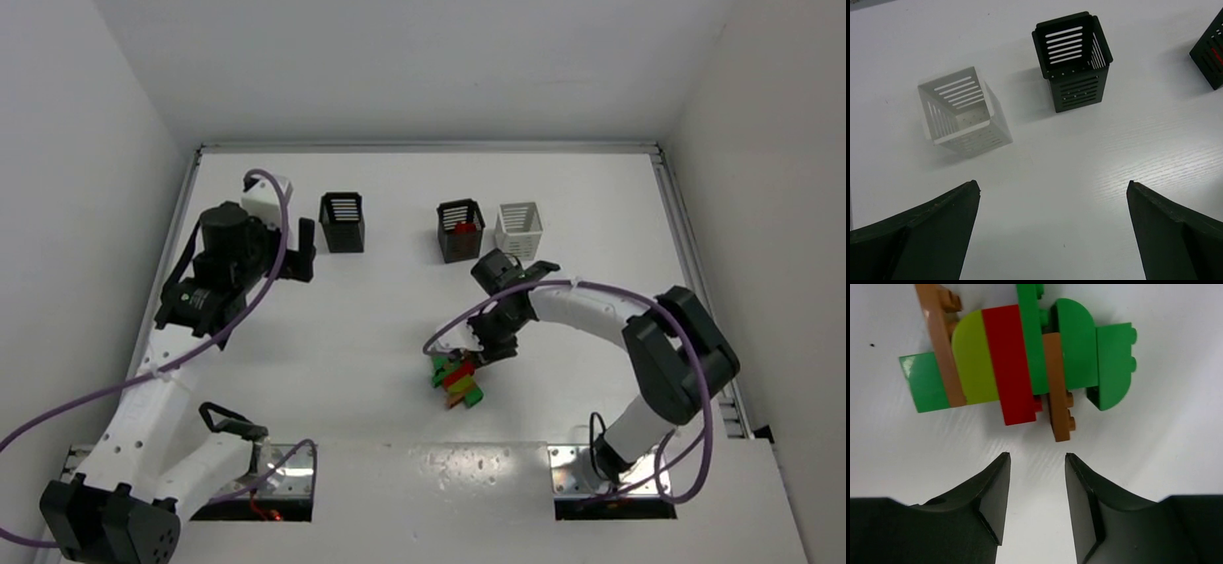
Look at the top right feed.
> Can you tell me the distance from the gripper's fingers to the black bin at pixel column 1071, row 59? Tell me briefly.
Approximately 0.307 m.
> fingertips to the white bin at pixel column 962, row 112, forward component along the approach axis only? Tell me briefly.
0.236 m forward.
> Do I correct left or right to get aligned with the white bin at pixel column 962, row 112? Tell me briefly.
Hmm, left.
